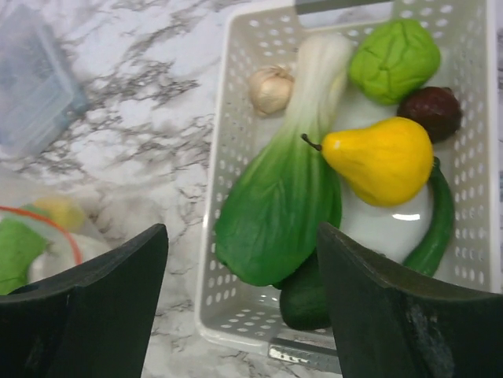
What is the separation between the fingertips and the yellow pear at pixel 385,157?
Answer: 140 millimeters
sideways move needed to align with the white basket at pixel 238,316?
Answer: left: 7 millimeters
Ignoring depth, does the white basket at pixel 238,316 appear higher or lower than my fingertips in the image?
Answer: lower
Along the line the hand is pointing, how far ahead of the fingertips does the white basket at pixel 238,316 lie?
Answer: 11 millimeters
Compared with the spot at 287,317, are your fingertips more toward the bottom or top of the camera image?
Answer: top
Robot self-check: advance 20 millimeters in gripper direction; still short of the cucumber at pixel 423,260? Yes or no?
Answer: yes
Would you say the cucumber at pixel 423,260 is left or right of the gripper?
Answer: right
